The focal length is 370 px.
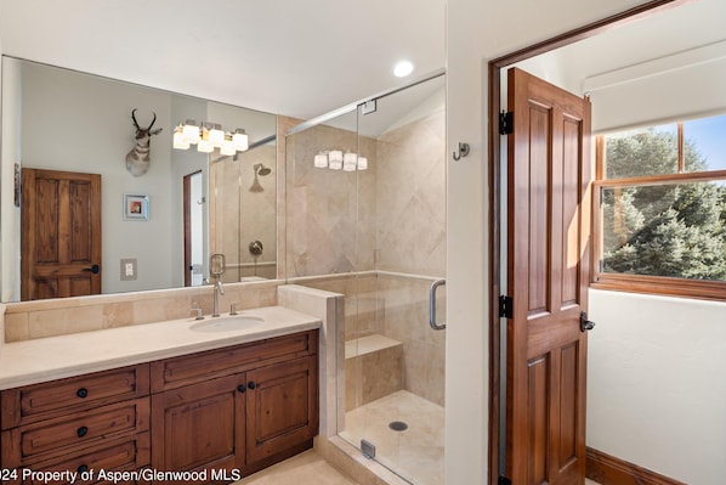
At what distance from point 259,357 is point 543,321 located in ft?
5.30

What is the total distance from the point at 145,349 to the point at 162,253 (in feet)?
2.57

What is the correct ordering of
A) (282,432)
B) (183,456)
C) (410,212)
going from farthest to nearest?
(410,212), (282,432), (183,456)

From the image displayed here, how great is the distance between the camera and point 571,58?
2.19m

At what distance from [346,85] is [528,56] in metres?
1.61

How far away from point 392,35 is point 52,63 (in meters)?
1.98

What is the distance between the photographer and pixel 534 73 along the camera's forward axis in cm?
187

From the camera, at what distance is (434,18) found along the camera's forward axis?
7.12 ft

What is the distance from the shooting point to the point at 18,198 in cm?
198

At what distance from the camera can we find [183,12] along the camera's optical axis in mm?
1933

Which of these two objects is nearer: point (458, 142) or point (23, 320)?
point (458, 142)

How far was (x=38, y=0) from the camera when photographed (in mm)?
1732

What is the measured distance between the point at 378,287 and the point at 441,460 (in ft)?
4.05

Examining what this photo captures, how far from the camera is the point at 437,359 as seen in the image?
269 cm

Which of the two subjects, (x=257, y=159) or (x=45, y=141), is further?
(x=257, y=159)

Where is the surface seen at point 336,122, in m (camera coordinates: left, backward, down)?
(0.20, -2.85, -0.93)

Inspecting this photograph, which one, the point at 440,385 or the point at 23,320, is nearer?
the point at 23,320

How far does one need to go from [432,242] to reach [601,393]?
4.47 ft

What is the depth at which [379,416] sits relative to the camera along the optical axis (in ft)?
8.98

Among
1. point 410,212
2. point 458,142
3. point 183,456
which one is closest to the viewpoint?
point 458,142

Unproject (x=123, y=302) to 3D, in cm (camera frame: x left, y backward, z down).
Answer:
(150, -231, 37)

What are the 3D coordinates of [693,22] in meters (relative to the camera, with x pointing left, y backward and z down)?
(-1.61, -1.79, -1.07)

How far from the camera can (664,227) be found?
6.57 feet
